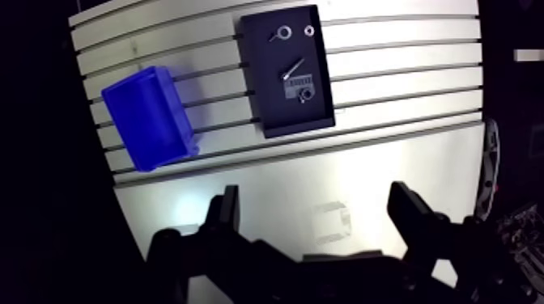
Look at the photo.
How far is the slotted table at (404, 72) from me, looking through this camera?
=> In camera coordinates, the slotted table at (404, 72) has a depth of 52.0cm.
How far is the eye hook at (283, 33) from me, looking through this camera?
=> In camera coordinates, the eye hook at (283, 33) has a depth of 48.9cm.
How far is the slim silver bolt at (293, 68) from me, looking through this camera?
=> In camera coordinates, the slim silver bolt at (293, 68) has a depth of 50.3cm.
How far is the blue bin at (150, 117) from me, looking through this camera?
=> In camera coordinates, the blue bin at (150, 117) has a depth of 53.7cm.
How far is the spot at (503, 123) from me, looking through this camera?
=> In camera coordinates, the spot at (503, 123) has a depth of 151.8cm.
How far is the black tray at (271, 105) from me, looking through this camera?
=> In camera coordinates, the black tray at (271, 105) has a depth of 53.4cm.
